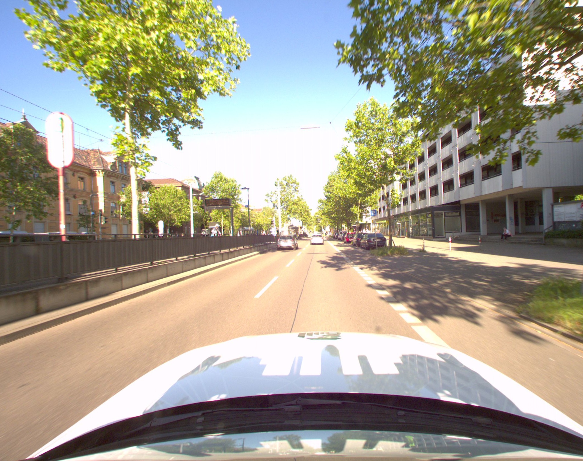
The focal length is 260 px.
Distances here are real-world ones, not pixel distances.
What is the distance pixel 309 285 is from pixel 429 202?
3472cm

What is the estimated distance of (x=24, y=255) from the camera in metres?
5.14

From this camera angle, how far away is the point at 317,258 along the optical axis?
50.6 ft

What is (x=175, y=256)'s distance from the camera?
10.1 meters

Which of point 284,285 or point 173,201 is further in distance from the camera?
point 173,201

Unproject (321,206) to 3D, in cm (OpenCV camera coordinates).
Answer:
(531, -411, 4472)

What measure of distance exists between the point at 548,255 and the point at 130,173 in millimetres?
17907

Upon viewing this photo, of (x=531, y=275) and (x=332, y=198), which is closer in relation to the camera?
(x=531, y=275)

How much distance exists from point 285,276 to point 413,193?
129ft

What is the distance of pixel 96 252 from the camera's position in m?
6.63

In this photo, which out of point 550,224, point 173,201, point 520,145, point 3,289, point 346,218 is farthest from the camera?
point 173,201

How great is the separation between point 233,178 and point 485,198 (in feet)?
130

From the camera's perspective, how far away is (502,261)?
408 inches

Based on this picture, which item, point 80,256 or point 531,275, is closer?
point 80,256

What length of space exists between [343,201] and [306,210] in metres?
9.30

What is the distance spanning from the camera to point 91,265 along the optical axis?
6.51 meters

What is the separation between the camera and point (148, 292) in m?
7.10

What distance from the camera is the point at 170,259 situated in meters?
9.67

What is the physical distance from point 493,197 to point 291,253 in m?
20.9

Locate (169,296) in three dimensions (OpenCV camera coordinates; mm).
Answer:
(-2864, 1549, 6619)

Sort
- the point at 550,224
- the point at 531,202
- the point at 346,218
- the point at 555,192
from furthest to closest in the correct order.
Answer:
the point at 346,218 > the point at 531,202 > the point at 555,192 > the point at 550,224

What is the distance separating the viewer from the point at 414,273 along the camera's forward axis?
9000mm

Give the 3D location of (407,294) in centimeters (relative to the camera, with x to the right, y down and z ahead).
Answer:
(275, 148, 597)
